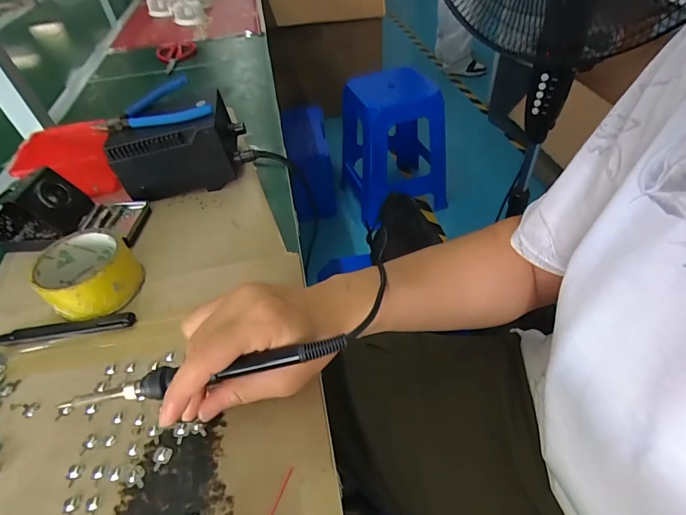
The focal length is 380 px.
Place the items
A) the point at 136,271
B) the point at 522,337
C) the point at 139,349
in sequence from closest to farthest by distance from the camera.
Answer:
the point at 139,349 → the point at 136,271 → the point at 522,337

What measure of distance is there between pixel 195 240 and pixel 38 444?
23.5 centimetres

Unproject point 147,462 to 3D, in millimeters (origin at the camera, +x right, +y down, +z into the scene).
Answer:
(-144, 151, 281)

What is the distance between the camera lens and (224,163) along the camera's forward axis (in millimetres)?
494

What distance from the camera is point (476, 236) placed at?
39.1cm

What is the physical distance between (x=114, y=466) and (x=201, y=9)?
1.297 meters

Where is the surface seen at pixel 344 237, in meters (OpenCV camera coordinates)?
(0.006, -0.086, 1.652)

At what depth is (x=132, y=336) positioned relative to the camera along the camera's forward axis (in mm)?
356

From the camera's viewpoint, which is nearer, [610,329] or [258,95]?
[610,329]

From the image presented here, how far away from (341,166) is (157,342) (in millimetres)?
1400

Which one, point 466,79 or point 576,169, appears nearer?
point 576,169

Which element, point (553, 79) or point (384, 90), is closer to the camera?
point (553, 79)

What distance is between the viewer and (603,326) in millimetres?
268

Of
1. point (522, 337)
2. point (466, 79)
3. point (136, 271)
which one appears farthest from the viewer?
point (466, 79)

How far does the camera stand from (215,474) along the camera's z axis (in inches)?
10.71

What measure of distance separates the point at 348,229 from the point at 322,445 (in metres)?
1.420

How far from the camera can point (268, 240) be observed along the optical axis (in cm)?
43.5

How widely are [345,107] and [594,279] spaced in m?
1.386

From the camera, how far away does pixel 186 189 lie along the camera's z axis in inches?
20.03

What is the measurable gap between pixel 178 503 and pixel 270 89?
683 mm

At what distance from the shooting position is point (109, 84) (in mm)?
872

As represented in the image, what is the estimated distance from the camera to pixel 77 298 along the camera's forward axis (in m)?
0.353

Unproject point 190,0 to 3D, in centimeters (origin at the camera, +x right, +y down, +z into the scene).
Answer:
(-46.4, -78.3, 116.4)
